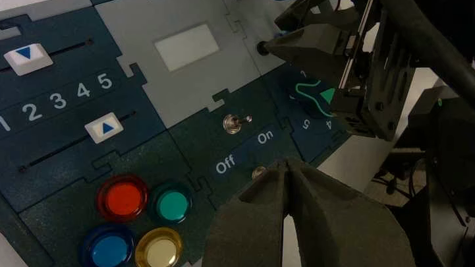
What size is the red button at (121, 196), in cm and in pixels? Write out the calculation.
True size ≈ 3.0 cm
Edge pixels: (119, 176), (125, 220)
Size in the image = √((125 − 119)² + (220 − 176)²) = 44 px
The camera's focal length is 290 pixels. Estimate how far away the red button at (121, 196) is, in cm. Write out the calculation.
Distance = focal length × true size ÷ size in the image = 290 × 3.0 ÷ 44 = 19.8 cm
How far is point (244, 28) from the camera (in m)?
0.262
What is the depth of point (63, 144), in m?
0.181
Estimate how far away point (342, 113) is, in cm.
15.9
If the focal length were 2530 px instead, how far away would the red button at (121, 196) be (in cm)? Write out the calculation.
Distance = focal length × true size ÷ size in the image = 2530 × 3.0 ÷ 44 = 172.5 cm
